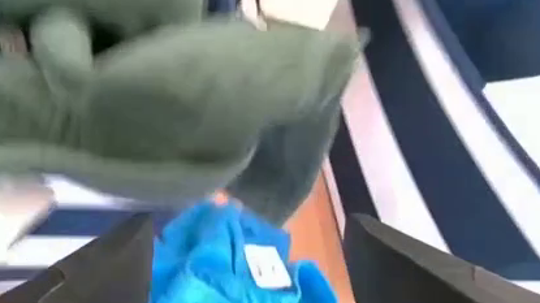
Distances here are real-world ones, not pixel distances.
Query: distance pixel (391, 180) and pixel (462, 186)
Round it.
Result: 4 inches.
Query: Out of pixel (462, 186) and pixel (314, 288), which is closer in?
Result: Pixel (462, 186).
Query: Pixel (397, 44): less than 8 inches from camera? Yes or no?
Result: No.
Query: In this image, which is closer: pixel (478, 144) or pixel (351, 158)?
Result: Pixel (478, 144).
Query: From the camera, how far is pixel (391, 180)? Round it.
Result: 17 inches.
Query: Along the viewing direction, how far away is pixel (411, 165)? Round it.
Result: 16 inches.
